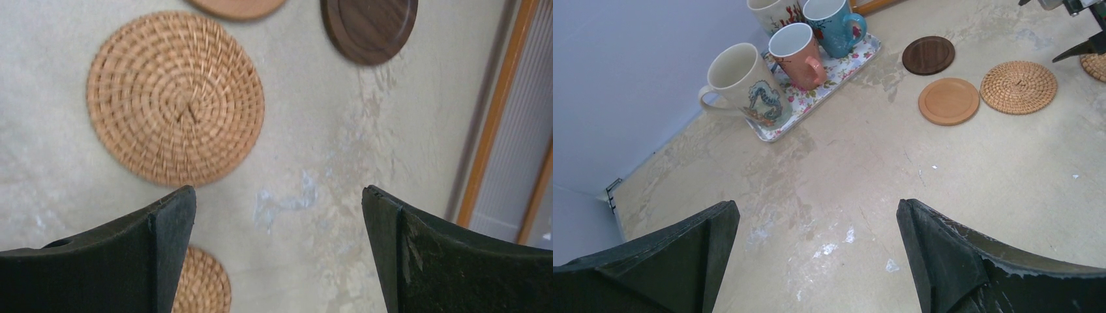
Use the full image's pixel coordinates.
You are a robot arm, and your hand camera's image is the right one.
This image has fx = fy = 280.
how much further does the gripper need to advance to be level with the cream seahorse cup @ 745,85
~28.4 cm
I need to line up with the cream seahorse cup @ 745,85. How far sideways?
12.4 cm to the left
